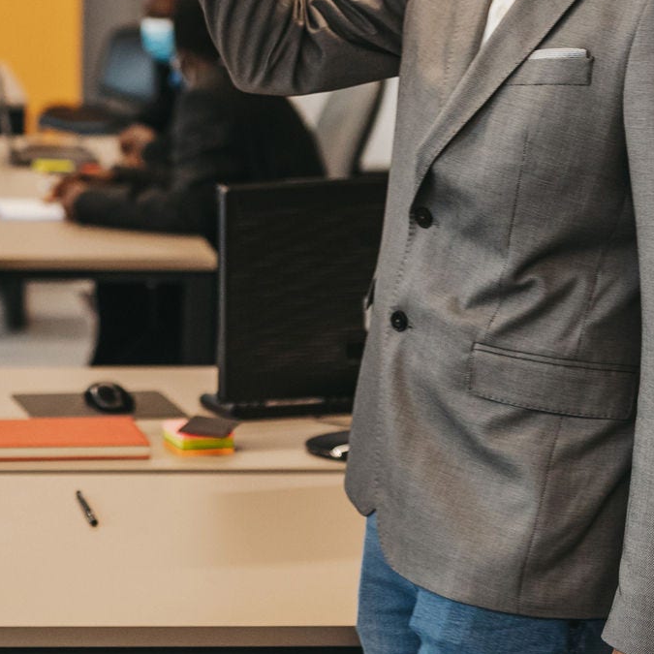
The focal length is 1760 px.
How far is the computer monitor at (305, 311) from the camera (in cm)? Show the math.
Opposite edges: (303, 179), (283, 416)
True size ≈ 35.9 cm
Size in the image = √((303 − 283)² + (416 − 179)²) = 238 px
Distance = focal length × true size ÷ size in the image = 1760 × 35.9 ÷ 238 = 265.5 cm
